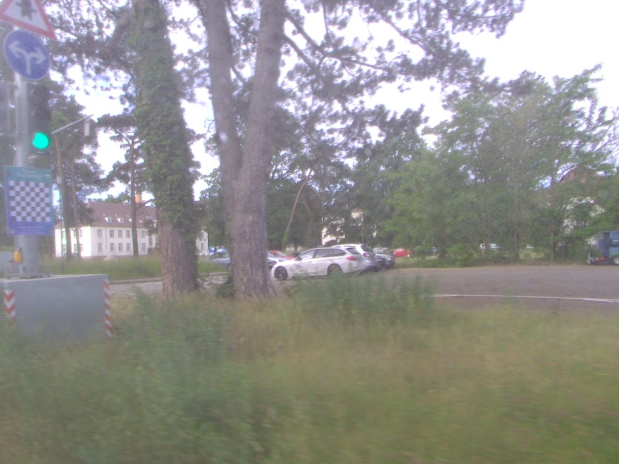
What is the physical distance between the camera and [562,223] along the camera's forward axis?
26.6m

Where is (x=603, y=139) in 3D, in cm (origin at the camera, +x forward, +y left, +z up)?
(2454, -1430, 431)

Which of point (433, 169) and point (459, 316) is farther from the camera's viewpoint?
point (433, 169)

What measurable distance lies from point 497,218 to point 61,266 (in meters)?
22.9

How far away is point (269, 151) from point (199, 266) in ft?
8.59

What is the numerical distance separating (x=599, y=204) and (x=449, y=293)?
2017cm

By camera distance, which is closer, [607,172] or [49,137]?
[49,137]

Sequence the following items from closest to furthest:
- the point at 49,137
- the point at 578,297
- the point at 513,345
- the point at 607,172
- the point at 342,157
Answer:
the point at 513,345 → the point at 49,137 → the point at 578,297 → the point at 342,157 → the point at 607,172

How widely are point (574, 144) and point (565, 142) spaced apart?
8.42ft

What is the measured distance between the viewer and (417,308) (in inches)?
271

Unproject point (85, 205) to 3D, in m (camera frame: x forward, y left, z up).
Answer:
(71.48, 34.90, 4.04)

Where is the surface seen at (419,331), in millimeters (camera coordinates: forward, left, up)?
(5531, -1262, -1115)

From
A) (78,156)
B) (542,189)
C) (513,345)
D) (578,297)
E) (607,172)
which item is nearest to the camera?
(513,345)

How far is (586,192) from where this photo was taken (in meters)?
26.4

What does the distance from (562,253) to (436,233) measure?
6703 millimetres

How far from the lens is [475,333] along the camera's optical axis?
19.5ft

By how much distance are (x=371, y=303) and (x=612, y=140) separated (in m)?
24.9

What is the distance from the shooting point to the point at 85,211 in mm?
71074

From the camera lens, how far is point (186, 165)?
28.7 ft

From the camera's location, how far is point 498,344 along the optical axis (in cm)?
550

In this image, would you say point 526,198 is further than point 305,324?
Yes

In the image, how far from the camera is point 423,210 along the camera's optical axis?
26.6 metres

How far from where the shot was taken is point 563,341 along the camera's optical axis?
5198 millimetres
